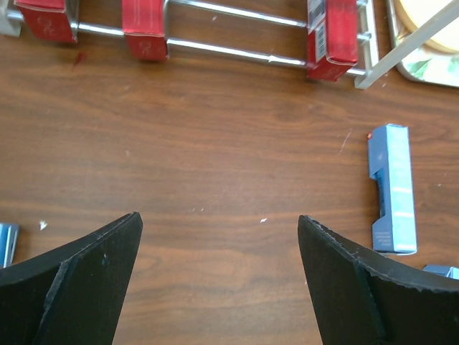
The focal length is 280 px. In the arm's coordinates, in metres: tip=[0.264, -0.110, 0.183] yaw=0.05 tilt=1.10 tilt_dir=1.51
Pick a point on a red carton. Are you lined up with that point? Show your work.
Red carton: at (332, 18)
Spot straight below the gripper: (191, 233)
Error right in the picture ≈ 0.144 m
Error up in the picture ≈ 0.240 m
Picture right, in the arm's axes = (cos(yaw), sin(yaw)) = (cos(0.05), sin(0.05)) = (0.999, 0.050)
Picture up, in the arm's axes = (-sin(yaw), cos(yaw)) = (-0.050, 0.999)
Move = error right × picture right + error up × picture up = 0.144 × (0.999, 0.050) + 0.240 × (-0.050, 0.999) = (0.132, 0.247) m
New position = tip + move = (0.264, -0.110) + (0.132, 0.247) = (0.396, 0.137) m
Distance to move = √(0.132² + 0.247²) = 0.280 m
Lined up (within 0.02 m)? 0.280 ≥ 0.02, so no
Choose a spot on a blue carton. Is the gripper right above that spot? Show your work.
Blue carton: at (389, 157)
Spot straight below the gripper: (191, 233)
Error right in the picture ≈ 0.238 m
Error up in the picture ≈ 0.092 m
Picture right, in the arm's axes = (cos(yaw), sin(yaw)) = (cos(0.05), sin(0.05)) = (0.999, 0.050)
Picture up, in the arm's axes = (-sin(yaw), cos(yaw)) = (-0.050, 0.999)
Move = error right × picture right + error up × picture up = 0.238 × (0.999, 0.050) + 0.092 × (-0.050, 0.999) = (0.233, 0.104) m
New position = tip + move = (0.264, -0.110) + (0.233, 0.104) = (0.497, -0.006) m
Distance to move = √(0.233² + 0.104²) = 0.255 m
Lined up (within 0.02 m)? 0.255 ≥ 0.02, so no
